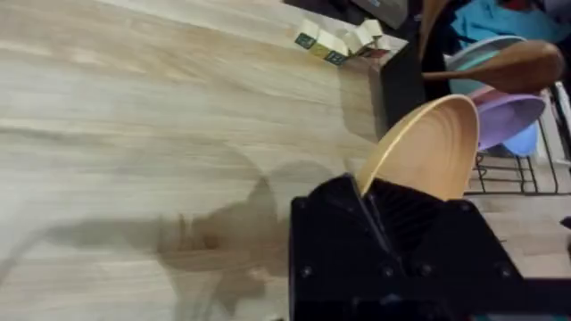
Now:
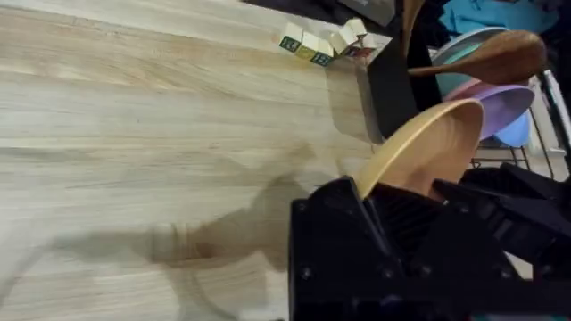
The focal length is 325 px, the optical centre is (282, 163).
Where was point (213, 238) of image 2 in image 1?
[219, 230]
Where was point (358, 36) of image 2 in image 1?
[373, 37]
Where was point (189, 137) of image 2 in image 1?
[200, 128]
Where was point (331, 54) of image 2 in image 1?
[345, 54]
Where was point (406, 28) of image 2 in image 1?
[423, 32]
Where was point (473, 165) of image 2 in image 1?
[479, 172]
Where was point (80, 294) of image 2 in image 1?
[86, 277]
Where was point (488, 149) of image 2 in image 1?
[494, 157]
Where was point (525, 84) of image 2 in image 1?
[537, 94]
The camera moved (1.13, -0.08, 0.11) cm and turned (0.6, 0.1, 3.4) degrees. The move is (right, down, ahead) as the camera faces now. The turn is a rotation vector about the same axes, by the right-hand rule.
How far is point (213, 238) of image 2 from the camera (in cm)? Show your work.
Match in image 1: (219, 230)
Lens distortion: small
Corrected for the turn = (219, 230) rotated by (-0.6, -0.1, -3.4) degrees = (222, 237)
Disparity in x = 222 − 213 = 9 px, too small to triangulate
Estimated depth ≈ 41.9 cm
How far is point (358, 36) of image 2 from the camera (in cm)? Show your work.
Match in image 1: (373, 37)
Lens distortion: small
Corrected for the turn = (373, 37) rotated by (-0.6, -0.1, -3.4) degrees = (365, 36)
Disparity in x = 365 − 358 = 7 px, too small to triangulate
Estimated depth ≈ 55.7 cm
